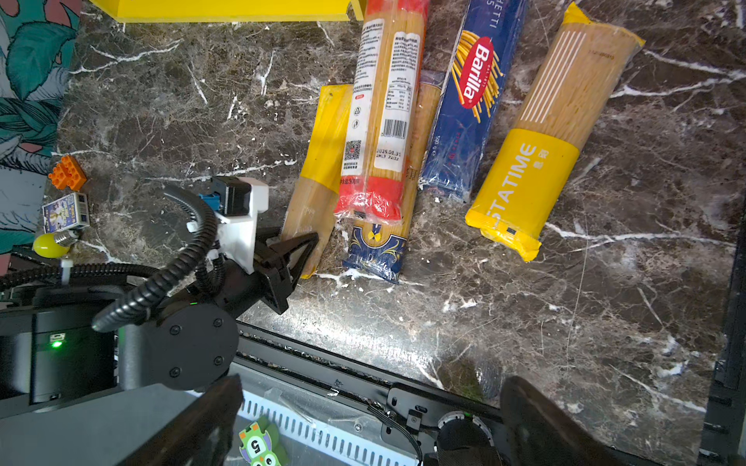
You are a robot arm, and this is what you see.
| remaining end effector advance to the yellow Statime bag at (591, 51) (centimetres) | 29.3 |
| the yellow Statime bag at (591, 51) L/R of the gripper | right |
